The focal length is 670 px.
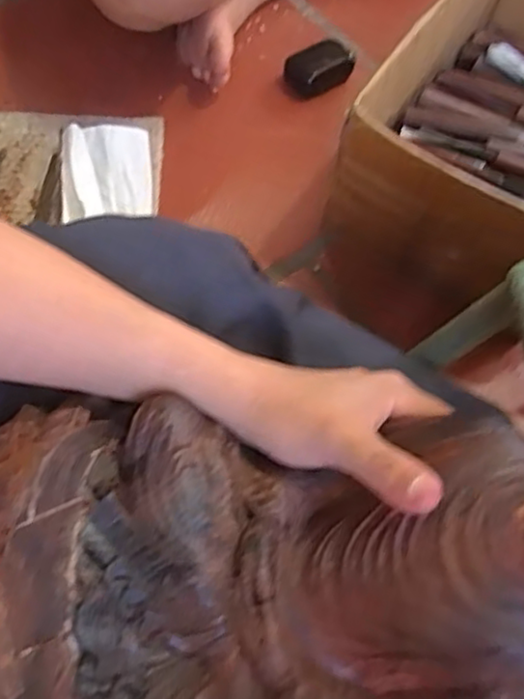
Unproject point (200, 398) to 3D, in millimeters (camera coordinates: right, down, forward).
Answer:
(-32, 23, 336)

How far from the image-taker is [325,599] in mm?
311

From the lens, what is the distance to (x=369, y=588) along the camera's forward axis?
0.973ft

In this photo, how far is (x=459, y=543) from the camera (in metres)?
0.277

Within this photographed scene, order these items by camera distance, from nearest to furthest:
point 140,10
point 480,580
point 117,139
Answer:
1. point 480,580
2. point 140,10
3. point 117,139

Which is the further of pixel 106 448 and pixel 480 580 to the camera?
pixel 106 448

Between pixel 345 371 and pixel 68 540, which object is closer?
pixel 68 540

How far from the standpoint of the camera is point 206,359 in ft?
1.107

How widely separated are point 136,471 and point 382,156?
1.138 ft

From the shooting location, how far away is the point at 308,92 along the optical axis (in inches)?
28.73

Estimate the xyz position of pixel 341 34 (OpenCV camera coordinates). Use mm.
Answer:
(90, -372, 778)

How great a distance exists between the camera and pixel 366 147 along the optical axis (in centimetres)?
54.7

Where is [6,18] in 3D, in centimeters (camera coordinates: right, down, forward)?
(-31.1, -40.0, 76.7)

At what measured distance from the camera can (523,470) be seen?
0.949 ft

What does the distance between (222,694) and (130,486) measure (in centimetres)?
9.5

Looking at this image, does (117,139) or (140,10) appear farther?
(117,139)

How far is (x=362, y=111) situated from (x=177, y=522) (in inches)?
14.45

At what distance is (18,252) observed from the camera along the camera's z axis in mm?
323

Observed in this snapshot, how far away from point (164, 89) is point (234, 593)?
0.603 metres

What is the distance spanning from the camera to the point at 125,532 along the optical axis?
31.2 cm

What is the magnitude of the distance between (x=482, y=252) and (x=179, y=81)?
0.402 m

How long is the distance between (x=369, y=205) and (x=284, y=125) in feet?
0.588

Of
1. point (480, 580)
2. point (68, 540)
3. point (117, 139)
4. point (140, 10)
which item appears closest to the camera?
point (480, 580)
